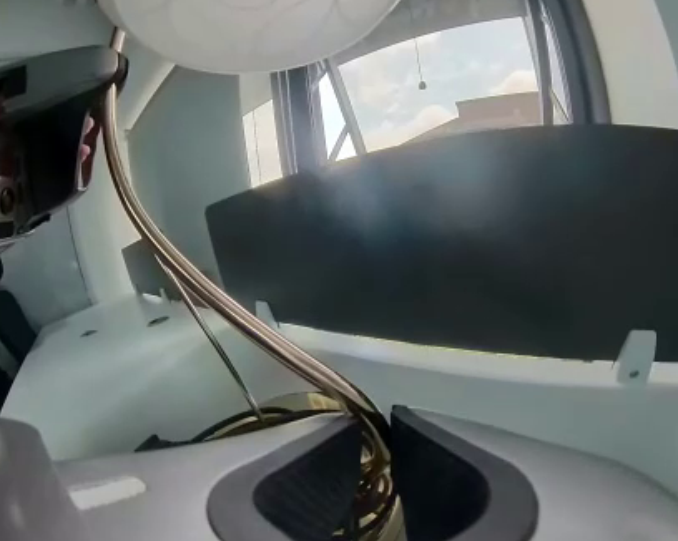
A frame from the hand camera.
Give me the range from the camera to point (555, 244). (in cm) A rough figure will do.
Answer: 17 cm
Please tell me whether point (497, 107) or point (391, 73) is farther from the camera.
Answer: point (391, 73)
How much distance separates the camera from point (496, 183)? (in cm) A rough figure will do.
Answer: 19 cm
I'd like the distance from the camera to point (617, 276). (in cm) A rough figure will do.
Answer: 14 cm
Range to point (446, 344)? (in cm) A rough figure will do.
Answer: 27 cm
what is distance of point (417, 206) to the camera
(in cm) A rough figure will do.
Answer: 25 cm
